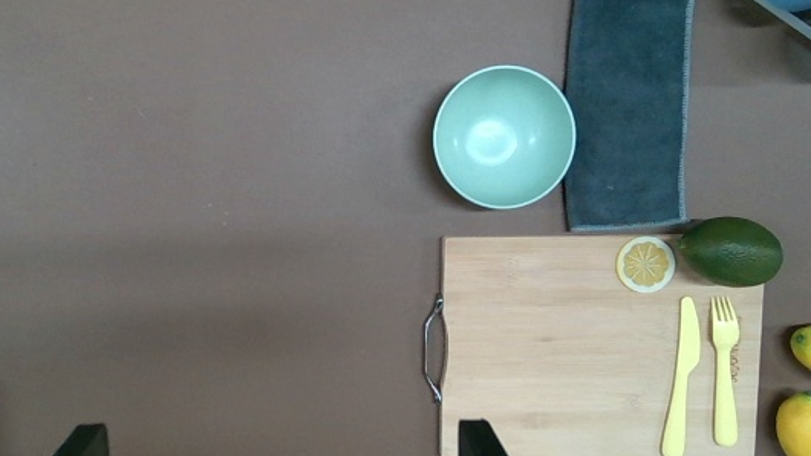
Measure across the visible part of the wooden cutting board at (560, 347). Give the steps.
Real size ≈ 32.3 cm
Opposite edges: (447, 347), (759, 347)
Apparent size = 759 − 447 = 312 px
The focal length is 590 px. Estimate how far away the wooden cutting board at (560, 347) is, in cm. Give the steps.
Distance from the camera = focal length × real size ÷ apparent size = 590 × 32.3 ÷ 312 = 61.1 cm
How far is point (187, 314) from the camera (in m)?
0.621
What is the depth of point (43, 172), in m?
0.613
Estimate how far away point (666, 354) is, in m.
0.607
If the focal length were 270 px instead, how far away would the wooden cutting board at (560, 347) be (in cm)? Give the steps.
Distance from the camera = focal length × real size ÷ apparent size = 270 × 32.3 ÷ 312 = 28.0 cm
